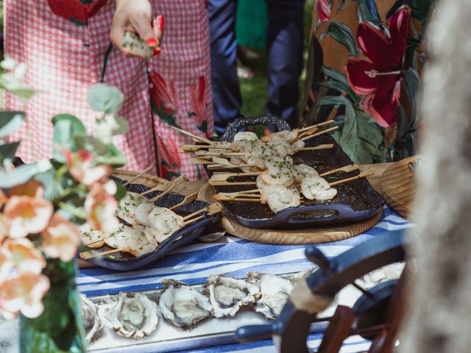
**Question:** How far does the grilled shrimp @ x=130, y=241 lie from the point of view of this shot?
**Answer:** It's 1466mm away.

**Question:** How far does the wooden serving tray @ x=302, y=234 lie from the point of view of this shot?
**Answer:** It's 1546mm away.

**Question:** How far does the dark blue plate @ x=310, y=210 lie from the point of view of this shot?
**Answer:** It's 1556mm away.

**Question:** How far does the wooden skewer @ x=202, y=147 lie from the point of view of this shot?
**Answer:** It's 1795mm away.

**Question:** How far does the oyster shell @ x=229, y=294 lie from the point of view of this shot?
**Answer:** It's 1359mm away.

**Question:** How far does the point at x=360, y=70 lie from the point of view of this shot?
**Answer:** It's 1910mm away.

